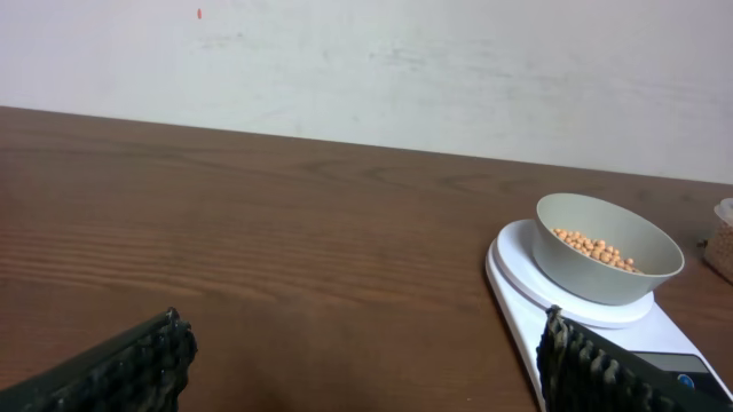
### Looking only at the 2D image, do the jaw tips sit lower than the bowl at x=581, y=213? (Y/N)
Y

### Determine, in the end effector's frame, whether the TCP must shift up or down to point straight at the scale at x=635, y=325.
down

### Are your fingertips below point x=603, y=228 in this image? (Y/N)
Y

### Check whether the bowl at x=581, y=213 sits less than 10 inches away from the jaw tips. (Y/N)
N

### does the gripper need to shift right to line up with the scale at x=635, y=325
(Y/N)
Y

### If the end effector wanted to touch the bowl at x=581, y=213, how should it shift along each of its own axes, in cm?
right by 21.6 centimeters, down by 9.9 centimeters, forward by 26.3 centimeters

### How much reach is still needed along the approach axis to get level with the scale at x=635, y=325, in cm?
16.7 centimeters

